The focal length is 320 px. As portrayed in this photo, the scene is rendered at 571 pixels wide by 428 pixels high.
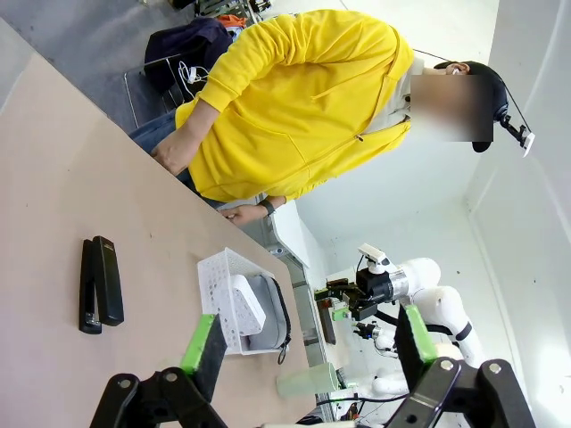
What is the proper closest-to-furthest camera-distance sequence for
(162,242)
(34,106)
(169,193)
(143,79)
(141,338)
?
(34,106)
(141,338)
(162,242)
(169,193)
(143,79)

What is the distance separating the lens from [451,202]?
3.408 metres

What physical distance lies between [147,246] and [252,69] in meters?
0.416

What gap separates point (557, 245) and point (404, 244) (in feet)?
5.407

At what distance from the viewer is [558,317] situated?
2031 millimetres

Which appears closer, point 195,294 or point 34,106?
point 34,106

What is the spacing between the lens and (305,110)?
72.2cm

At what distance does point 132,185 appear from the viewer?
0.510 m

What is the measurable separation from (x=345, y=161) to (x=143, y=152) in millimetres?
521

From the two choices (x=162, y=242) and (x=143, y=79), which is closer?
(x=162, y=242)

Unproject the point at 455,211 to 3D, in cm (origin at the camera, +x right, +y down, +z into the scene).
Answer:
(191.6, -7.8, 334.0)

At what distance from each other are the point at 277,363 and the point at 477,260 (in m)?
2.979

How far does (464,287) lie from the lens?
9.703 ft

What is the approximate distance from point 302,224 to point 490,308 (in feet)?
7.236

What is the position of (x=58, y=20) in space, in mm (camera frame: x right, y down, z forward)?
(-1274, -1112, 1242)

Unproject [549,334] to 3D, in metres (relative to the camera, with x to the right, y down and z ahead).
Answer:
(2.409, 1.065, 2.133)

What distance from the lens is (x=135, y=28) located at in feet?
6.981

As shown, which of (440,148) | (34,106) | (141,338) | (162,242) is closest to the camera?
(34,106)

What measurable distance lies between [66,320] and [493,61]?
334.3cm

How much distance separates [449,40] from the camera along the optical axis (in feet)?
7.474

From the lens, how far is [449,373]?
0.266 feet

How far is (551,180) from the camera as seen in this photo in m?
1.989

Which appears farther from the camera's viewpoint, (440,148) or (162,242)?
(440,148)
